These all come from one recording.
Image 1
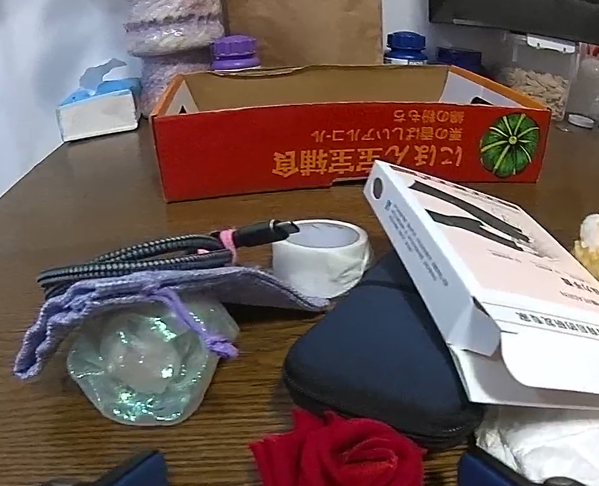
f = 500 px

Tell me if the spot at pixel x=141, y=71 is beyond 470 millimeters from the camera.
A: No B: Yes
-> B: Yes
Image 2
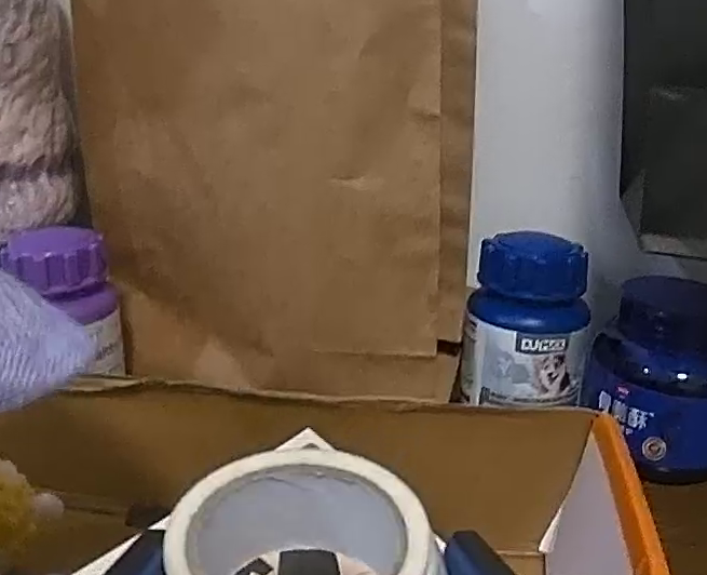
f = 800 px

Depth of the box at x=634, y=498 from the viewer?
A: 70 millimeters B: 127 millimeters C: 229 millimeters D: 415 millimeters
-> C: 229 millimeters
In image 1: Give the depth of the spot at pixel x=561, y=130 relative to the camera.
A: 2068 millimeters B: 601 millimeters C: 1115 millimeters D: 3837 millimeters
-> B: 601 millimeters
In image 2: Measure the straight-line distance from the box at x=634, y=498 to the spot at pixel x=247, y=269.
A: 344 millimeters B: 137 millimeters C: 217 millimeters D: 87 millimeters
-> C: 217 millimeters
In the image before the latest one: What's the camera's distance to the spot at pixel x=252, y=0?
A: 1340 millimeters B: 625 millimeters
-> B: 625 millimeters
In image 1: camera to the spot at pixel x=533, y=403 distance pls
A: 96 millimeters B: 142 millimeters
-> B: 142 millimeters
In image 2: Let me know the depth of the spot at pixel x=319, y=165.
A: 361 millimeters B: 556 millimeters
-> A: 361 millimeters
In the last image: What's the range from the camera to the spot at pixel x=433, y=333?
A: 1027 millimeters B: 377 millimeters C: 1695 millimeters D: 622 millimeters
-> B: 377 millimeters
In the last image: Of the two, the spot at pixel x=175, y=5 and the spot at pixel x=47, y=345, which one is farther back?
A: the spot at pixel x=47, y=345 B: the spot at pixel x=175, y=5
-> B: the spot at pixel x=175, y=5
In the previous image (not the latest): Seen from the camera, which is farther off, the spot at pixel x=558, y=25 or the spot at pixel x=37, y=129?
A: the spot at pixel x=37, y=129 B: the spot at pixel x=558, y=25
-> A: the spot at pixel x=37, y=129
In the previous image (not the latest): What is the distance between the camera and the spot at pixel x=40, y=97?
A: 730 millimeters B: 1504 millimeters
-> A: 730 millimeters
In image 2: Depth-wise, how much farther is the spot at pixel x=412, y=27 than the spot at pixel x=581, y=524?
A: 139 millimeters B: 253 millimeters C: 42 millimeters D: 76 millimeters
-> D: 76 millimeters
